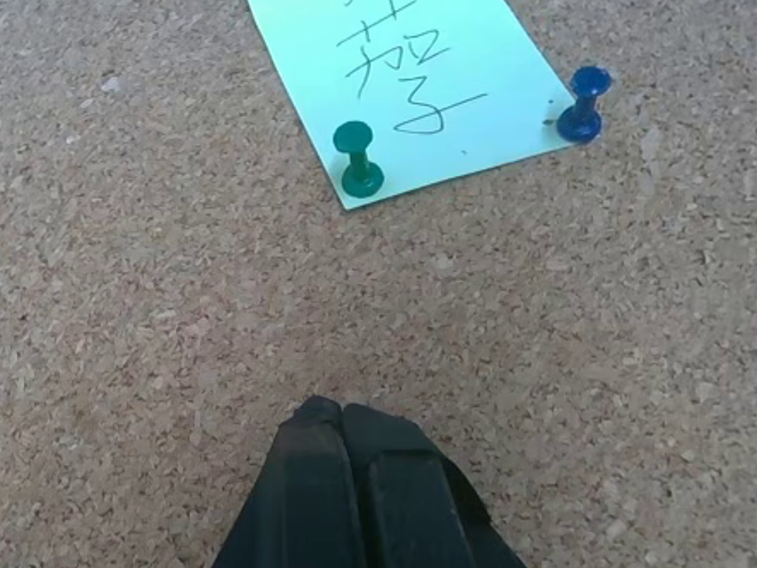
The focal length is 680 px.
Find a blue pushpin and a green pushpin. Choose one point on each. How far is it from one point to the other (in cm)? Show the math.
Blue pushpin: at (580, 105), depth ≈ 12.1 cm
Green pushpin: at (359, 159), depth ≈ 11.9 cm
Gap in the image plane ≈ 4.2 cm
Depth gap = 12.1 − 11.9 = 0.2 cm
Total distance = √(gap in the image plane² + depth gap²) = √(4.2² + 0.2²) = 4.2 cm
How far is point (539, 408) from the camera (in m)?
0.104
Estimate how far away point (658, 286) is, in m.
0.110
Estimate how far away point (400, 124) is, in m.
0.131
